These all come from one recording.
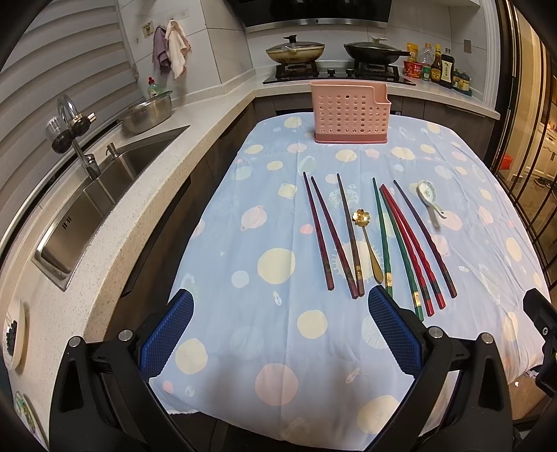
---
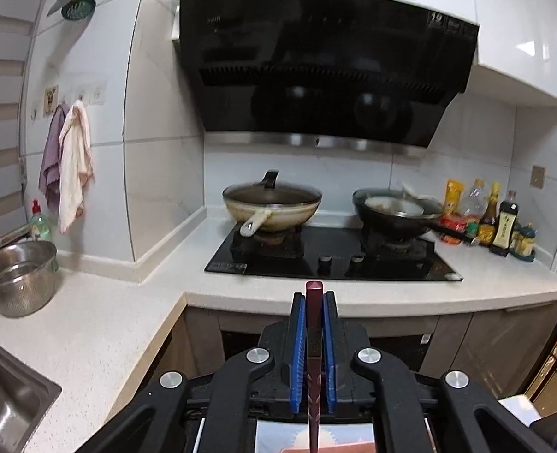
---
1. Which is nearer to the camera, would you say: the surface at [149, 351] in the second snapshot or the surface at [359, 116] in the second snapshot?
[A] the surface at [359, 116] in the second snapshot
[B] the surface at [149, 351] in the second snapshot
B
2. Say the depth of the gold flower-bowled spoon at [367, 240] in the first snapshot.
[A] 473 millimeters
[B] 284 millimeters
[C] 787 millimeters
B
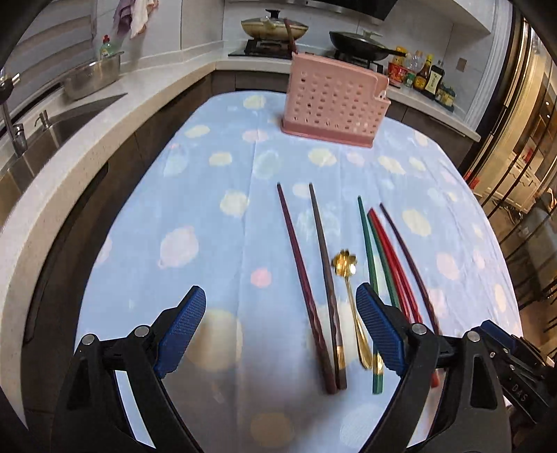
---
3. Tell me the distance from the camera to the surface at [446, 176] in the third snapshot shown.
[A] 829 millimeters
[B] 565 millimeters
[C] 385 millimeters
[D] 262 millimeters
C
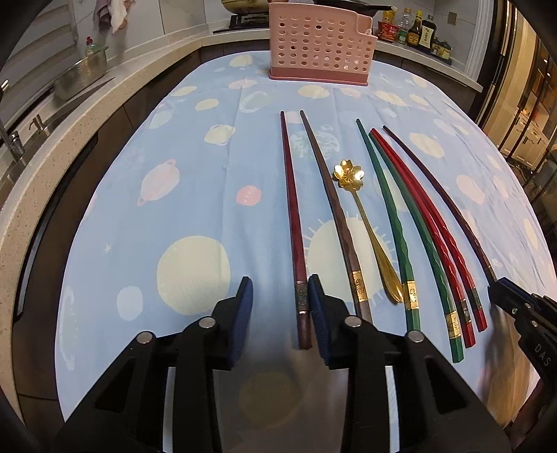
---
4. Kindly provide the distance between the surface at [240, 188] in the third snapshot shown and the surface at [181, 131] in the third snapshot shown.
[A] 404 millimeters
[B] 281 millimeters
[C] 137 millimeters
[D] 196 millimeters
D
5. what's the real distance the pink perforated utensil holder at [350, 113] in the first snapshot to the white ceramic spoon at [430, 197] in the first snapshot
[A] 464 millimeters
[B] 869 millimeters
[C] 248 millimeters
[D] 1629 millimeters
C
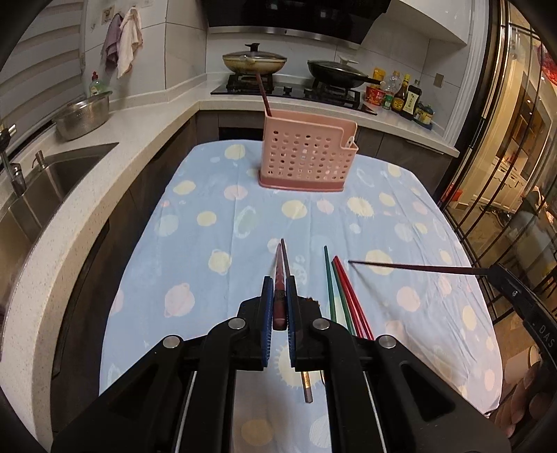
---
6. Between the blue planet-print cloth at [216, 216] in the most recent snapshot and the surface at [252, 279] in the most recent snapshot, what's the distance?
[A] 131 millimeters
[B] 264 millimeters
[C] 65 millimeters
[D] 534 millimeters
A
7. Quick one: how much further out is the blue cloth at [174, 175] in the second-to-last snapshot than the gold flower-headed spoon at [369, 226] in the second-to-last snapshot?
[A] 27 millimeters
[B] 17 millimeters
A
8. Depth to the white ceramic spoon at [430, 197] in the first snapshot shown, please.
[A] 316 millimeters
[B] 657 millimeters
A
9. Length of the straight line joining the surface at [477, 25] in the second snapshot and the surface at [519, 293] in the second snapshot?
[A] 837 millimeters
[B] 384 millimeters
A
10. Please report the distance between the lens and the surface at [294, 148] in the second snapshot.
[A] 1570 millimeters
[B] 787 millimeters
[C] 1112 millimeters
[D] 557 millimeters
C
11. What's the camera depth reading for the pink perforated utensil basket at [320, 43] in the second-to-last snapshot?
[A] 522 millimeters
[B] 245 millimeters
B
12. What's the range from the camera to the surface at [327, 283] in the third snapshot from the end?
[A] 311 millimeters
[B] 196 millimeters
B
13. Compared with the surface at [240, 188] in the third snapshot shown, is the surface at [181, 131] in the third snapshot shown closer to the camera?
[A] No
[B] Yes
A
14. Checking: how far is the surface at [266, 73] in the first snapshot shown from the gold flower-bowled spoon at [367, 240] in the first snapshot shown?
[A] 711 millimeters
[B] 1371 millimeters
B
